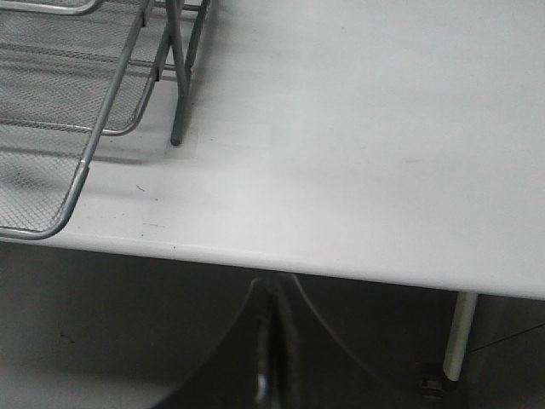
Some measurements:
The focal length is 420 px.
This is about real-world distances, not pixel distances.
Determine the distance from point column 247, row 20 to point column 525, row 142.
The 3D distance between point column 247, row 20 and point column 525, row 142 comes to 348 millimetres.

Determine whether point column 247, row 20 or point column 525, row 142 is closer to the camera.
Out of point column 247, row 20 and point column 525, row 142, closest to the camera is point column 525, row 142.

Find the depth of point column 439, row 64.
The camera sees point column 439, row 64 at a depth of 499 millimetres.

depth of point column 77, row 241
In this image, the depth of point column 77, row 241 is roughly 377 millimetres.

Find the real distance, not the image one, between point column 439, row 64 and point column 524, row 195.
The distance from point column 439, row 64 to point column 524, row 195 is 182 millimetres.

Order point column 28, row 336 and point column 524, row 195 by distance to the camera: which is closest?
Checking point column 28, row 336 against point column 524, row 195, the one with less depth is point column 524, row 195.

Depth estimate for point column 171, row 134, please.
From the look of it, point column 171, row 134 is 425 millimetres from the camera.

What's the spatial distance between point column 171, row 134 and point column 28, row 336?
Point column 28, row 336 lies at a distance from point column 171, row 134 of about 914 millimetres.

